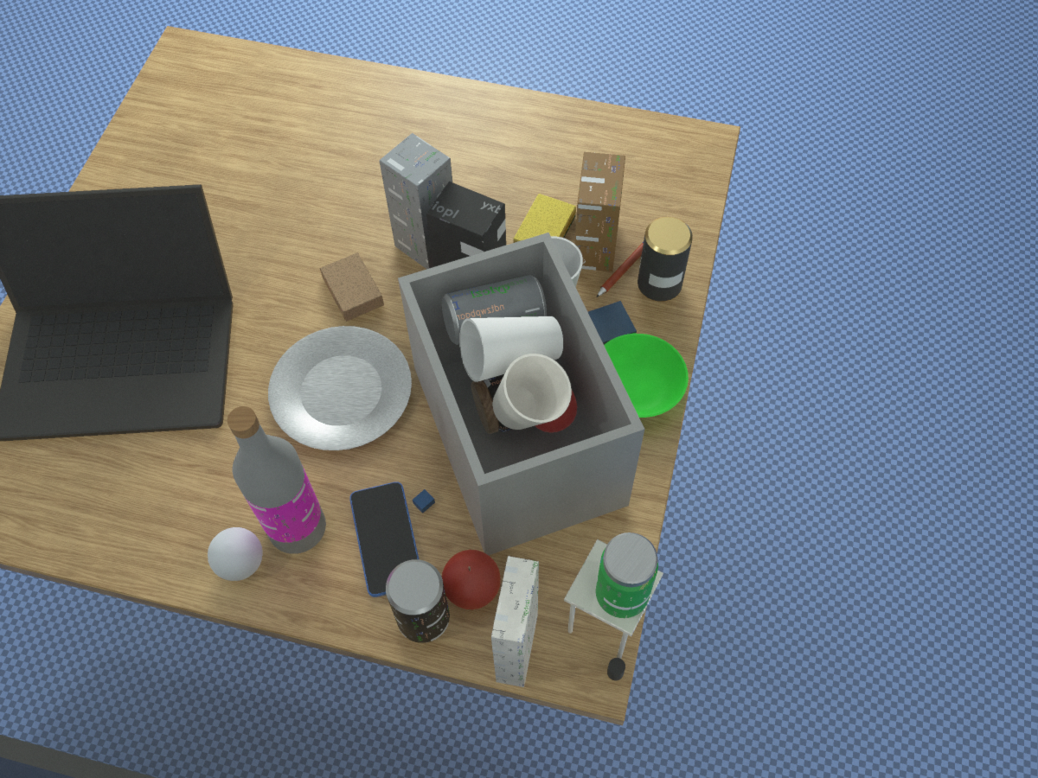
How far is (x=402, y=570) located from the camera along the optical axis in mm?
1203

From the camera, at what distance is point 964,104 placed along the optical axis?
8.494ft

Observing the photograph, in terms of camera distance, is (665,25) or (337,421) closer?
(337,421)

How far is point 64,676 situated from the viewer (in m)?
1.909

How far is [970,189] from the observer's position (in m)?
2.454

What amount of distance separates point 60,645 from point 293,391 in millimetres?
866

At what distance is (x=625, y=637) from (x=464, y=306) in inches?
17.40

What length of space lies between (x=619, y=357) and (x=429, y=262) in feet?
1.046

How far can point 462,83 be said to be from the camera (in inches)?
69.02

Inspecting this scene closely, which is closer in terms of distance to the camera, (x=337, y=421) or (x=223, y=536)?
(x=223, y=536)

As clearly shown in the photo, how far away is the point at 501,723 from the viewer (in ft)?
6.106

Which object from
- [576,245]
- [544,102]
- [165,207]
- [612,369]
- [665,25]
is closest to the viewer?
[612,369]

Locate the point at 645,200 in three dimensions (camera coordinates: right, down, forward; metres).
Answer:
(0.198, -0.293, 1.625)

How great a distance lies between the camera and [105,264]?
4.824 feet

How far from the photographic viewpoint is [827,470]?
6.888 ft

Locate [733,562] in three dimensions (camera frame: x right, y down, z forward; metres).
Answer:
(0.412, 0.334, 2.006)

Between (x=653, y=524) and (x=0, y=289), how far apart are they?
1707mm
